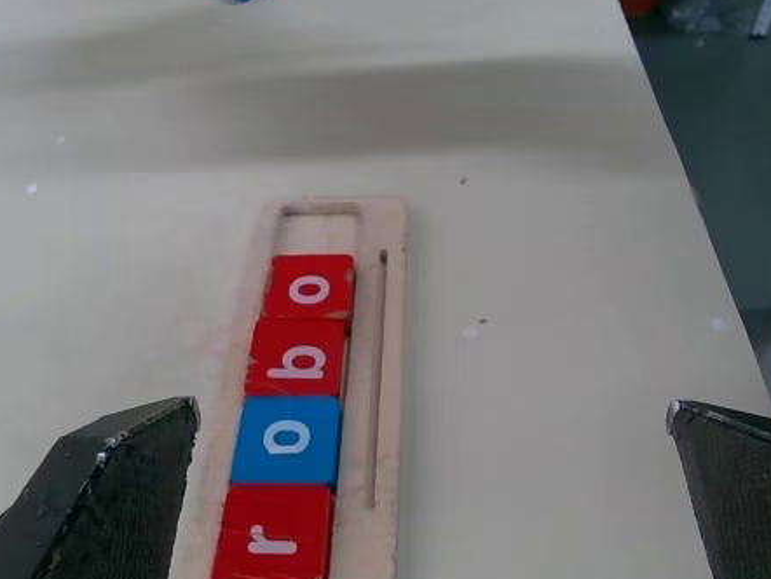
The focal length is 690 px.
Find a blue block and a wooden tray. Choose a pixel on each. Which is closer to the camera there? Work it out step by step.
Blue block: pixel (288, 445), depth ≈ 20.8 cm
Wooden tray: pixel (365, 229), depth ≈ 26.7 cm
Depths: 20.8 < 26.7
Answer: blue block
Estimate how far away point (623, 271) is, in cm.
25.2
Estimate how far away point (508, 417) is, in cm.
21.8
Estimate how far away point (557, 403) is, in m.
0.220
